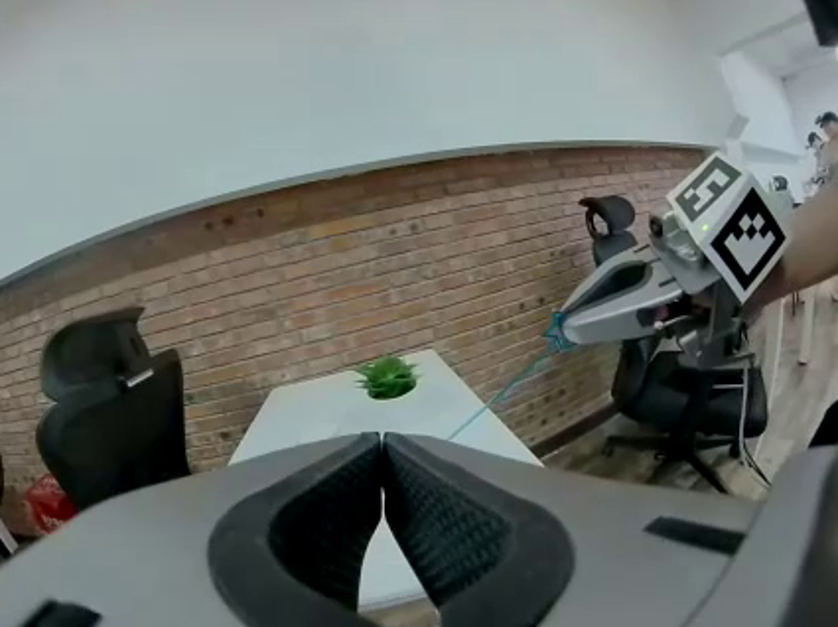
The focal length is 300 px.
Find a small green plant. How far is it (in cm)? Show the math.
Position in the image: (387, 377)
Edge pixels: (363, 387), (415, 368)
Size in the image = sqrt((415 - 363)**2 + (387 - 368)**2) = 55 px
Actual size ~ 11.5 cm
Depth = focal length * actual size / size in the image = 300 * 11.5 / 55 = 62.7 cm
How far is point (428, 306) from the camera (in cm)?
112.0
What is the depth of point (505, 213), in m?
1.165
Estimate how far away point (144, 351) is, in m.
0.626
